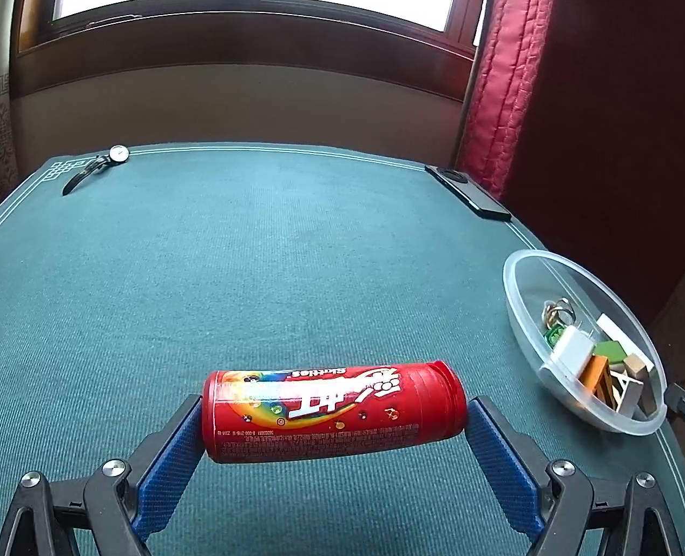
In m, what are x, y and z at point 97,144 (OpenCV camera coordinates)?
(-0.513, -0.295, 0.522)

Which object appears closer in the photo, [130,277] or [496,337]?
[130,277]

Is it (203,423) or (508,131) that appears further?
(508,131)

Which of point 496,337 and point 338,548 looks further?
point 496,337

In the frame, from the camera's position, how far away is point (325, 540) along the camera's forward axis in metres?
0.117

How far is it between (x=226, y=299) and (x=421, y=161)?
0.639 m

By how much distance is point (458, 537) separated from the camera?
12.4 centimetres

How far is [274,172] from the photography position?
396 millimetres

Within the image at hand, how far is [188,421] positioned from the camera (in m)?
0.088

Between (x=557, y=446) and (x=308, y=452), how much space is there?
192 mm

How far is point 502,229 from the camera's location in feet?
1.406

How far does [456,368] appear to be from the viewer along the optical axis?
0.704 ft

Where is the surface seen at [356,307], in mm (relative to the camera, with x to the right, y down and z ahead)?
(10, 21, 239)

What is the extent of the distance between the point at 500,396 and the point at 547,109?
0.490 m

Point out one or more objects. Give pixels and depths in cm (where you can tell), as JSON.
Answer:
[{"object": "red curtain", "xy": [580, 99], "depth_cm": 41.6}, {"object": "black phone", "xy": [472, 193], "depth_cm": 48.1}, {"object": "green table", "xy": [228, 272], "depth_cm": 23.9}, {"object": "clear plastic bowl", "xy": [526, 311]}, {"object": "wristwatch", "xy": [106, 158], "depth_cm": 34.8}]

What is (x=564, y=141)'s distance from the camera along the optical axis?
0.467 metres

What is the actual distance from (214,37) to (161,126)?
208 mm

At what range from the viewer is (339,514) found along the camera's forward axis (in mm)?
128
